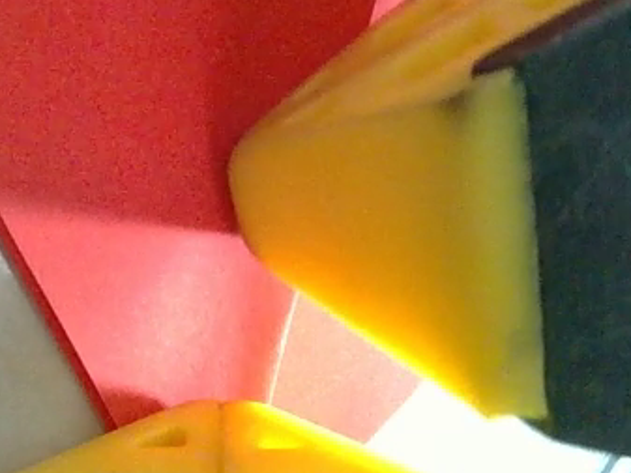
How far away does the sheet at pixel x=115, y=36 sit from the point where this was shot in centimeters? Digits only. 7.6
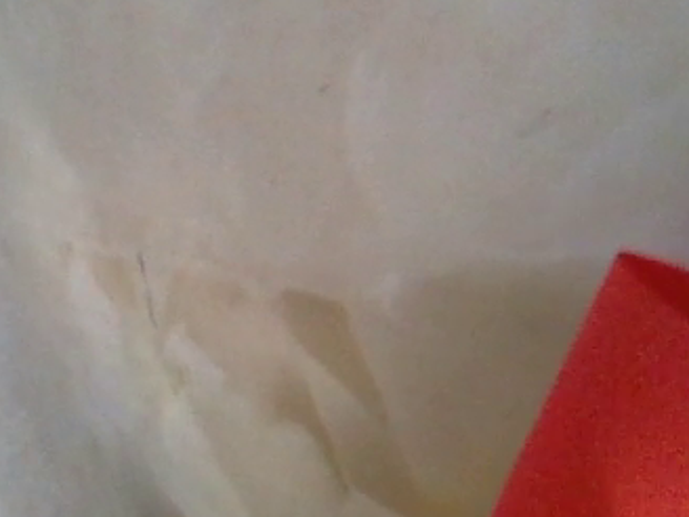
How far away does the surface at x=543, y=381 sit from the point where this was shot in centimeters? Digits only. 6.2
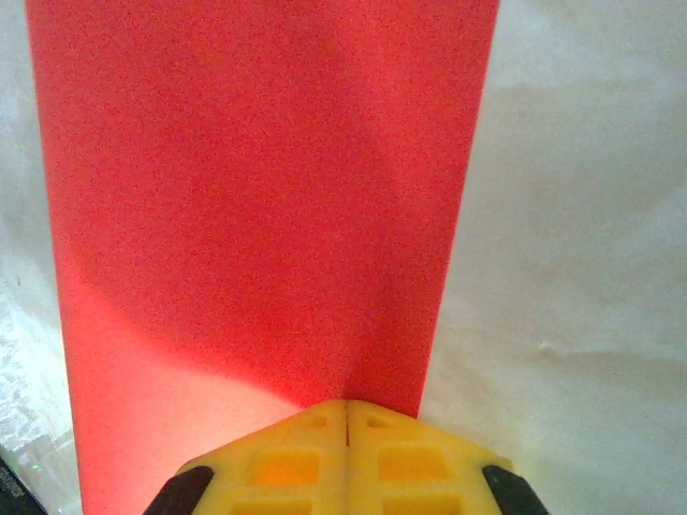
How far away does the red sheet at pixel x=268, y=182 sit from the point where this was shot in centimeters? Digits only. 8.6
